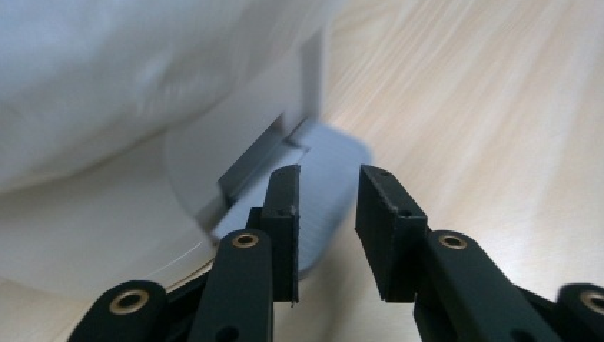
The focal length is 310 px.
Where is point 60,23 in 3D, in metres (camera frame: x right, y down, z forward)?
(-0.028, -0.017, 0.035)

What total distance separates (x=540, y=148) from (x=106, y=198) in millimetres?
179

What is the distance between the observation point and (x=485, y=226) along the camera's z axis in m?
0.127

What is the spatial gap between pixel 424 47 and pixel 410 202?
0.166 m

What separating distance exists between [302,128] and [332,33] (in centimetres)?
11.9

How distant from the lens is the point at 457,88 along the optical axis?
179 millimetres

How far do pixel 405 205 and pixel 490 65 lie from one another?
0.164 metres

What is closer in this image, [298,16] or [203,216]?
[298,16]

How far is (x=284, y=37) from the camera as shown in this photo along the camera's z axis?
0.224 feet

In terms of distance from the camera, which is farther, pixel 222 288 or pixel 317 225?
pixel 317 225

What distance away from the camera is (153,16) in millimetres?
40

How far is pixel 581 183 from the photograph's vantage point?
0.136 meters

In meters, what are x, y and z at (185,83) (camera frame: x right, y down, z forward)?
(-0.021, -0.016, 0.056)

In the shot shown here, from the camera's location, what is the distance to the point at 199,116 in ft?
0.262

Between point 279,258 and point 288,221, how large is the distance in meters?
0.010

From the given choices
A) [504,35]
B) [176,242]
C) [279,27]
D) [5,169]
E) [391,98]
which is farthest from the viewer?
[504,35]

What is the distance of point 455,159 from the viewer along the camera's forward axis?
0.487 feet

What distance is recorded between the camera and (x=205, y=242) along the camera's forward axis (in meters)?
0.110

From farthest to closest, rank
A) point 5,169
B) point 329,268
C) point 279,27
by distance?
point 329,268 > point 279,27 > point 5,169

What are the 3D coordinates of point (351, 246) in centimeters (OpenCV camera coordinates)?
(1.9, 2.9, 12.0)

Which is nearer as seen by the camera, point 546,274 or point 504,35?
point 546,274

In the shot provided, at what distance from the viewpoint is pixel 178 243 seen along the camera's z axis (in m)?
0.100
